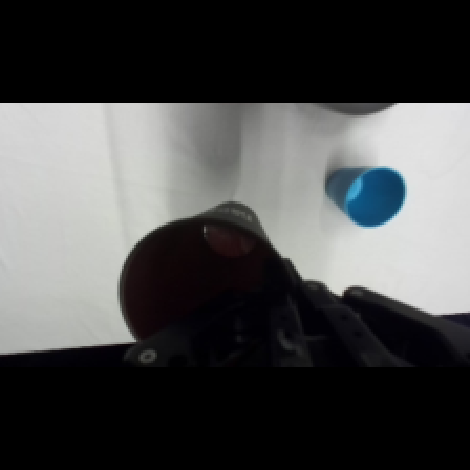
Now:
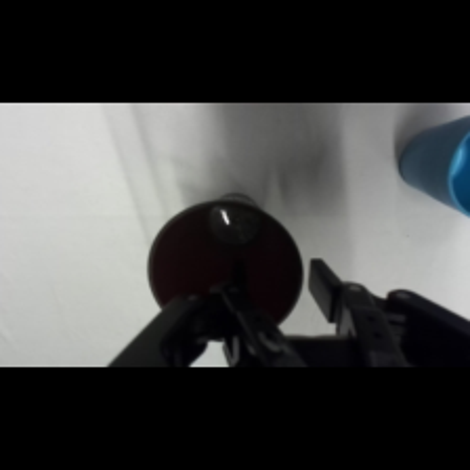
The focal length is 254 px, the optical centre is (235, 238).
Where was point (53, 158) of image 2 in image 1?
[92, 130]
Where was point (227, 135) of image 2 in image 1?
[227, 144]
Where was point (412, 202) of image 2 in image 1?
[330, 209]
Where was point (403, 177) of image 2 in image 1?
[328, 193]
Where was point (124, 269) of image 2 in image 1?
[130, 224]
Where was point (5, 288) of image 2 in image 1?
[19, 225]
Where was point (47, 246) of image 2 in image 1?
[68, 196]
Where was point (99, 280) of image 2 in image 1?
[107, 229]
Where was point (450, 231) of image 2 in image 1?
[347, 231]
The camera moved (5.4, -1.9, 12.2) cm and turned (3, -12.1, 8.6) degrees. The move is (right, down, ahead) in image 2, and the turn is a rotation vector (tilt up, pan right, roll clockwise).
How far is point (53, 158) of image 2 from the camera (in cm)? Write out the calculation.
Match in image 1: (92, 130)
Lens distortion: small
Without the rotation = (92, 130) rotated by (-3, 12.1, -8.6) degrees = (146, 171)
Shift in x = 146 − 53 = 93 px
Pixels from centre = 146 − 235 = -89 px
Depth = (focal length × move right − pixels from centre × move ahead) ÷ shift = (254 × 5.4 − (-89) × 12.2) ÷ 93 = (1371.6 − (-1085.8)) ÷ 93 = 2457.4 ÷ 93 = 26.4 cm
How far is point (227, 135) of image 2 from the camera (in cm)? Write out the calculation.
Match in image 1: (227, 144)
Lens distortion: small
Without the rotation = (227, 144) rotated by (-3, 12.1, -8.6) degrees = (268, 156)
Shift in x = 268 − 227 = 41 px
Pixels from centre = 268 − 235 = 33 px
Depth = (focal length × move right − pixels from centre × move ahead) ÷ shift = (254 × 5.4 − 33 × 12.2) ÷ 41 = (1371.6 − 402.6) ÷ 41 = 969 ÷ 41 = 23.6 cm
